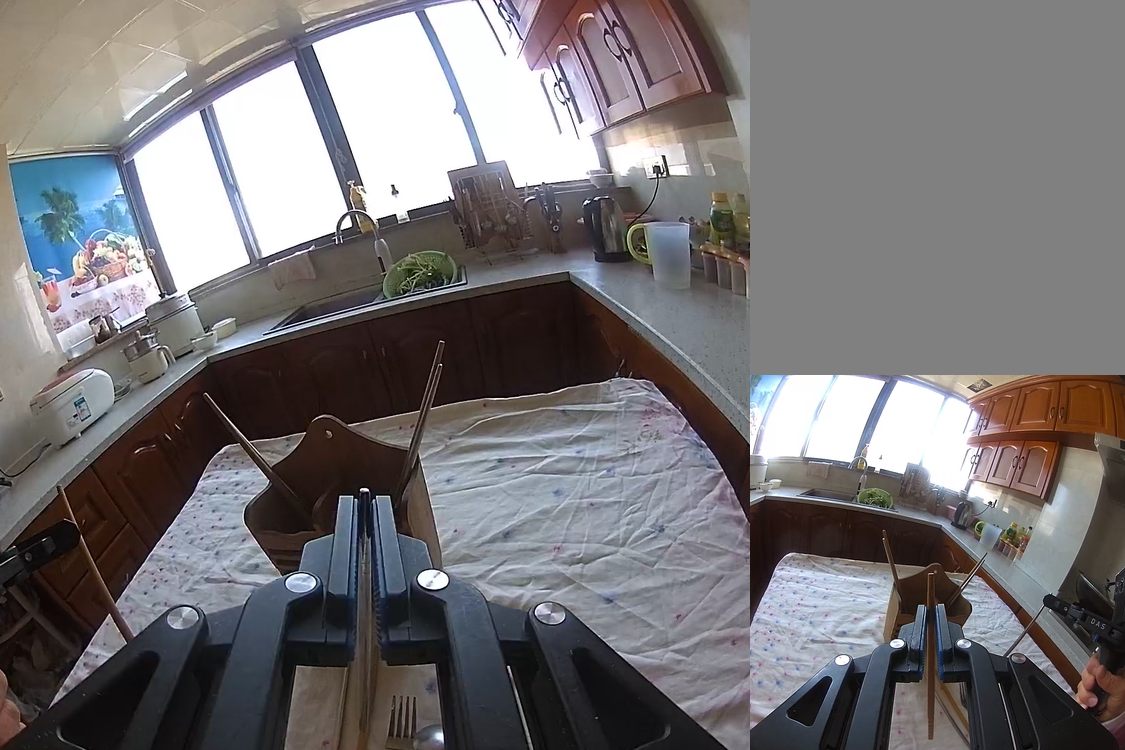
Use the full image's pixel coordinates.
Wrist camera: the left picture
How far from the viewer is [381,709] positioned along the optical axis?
0.220 m

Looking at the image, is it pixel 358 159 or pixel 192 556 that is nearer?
pixel 192 556

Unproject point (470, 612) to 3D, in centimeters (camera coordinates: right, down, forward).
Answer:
(1.9, 4.6, 6.3)

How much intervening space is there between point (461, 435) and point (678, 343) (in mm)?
414

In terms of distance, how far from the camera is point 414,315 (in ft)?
4.198

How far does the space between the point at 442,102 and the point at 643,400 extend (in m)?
1.772

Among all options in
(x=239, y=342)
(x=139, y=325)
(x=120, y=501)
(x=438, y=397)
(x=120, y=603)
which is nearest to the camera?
(x=120, y=603)

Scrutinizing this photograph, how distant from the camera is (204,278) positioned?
7.162ft

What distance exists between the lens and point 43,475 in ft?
2.760

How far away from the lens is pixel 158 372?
1.473 meters

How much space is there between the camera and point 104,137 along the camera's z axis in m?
1.615

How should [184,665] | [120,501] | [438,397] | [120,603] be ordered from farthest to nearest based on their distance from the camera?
1. [438,397]
2. [120,501]
3. [120,603]
4. [184,665]

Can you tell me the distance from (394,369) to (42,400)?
1295 mm

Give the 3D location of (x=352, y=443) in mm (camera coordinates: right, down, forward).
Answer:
(-19, 58, 320)

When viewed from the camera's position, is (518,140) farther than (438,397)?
Yes

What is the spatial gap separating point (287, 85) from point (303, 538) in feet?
7.332

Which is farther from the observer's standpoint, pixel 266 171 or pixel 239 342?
pixel 266 171

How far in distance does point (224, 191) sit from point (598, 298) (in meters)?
2.000

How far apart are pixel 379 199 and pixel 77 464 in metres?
1.686

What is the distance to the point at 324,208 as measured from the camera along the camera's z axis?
190.7cm

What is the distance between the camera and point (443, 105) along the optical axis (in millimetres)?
1552

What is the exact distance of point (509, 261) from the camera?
4.714ft

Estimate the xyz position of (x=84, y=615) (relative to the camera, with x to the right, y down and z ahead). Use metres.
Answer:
(-0.839, 0.675, 0.695)
